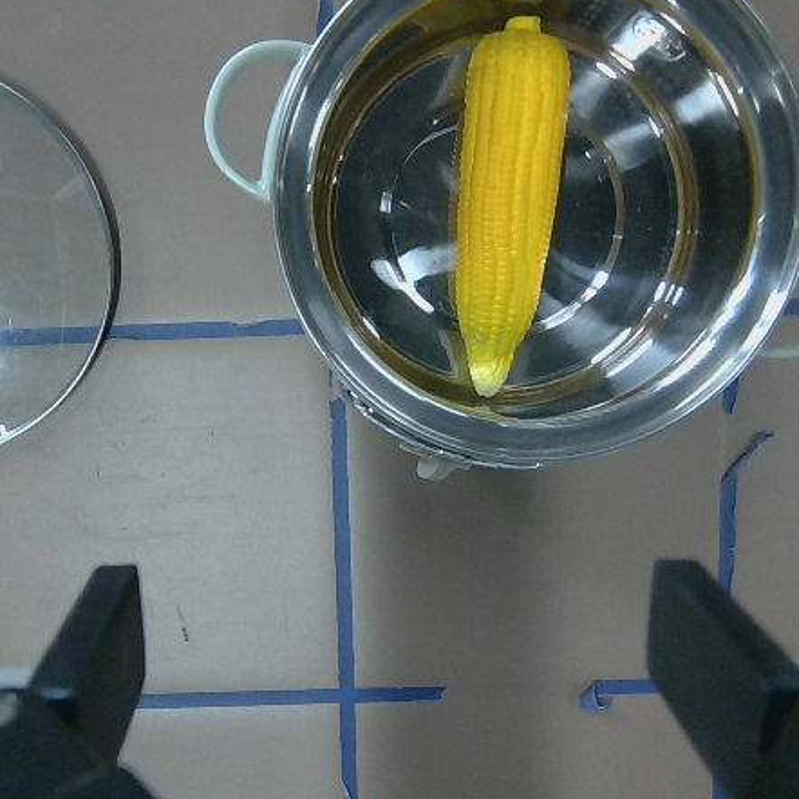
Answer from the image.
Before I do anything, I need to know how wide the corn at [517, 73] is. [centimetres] approximately 4.8 centimetres
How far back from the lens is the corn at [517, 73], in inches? approximately 15.8 inches
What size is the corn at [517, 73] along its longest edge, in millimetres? approximately 184 millimetres
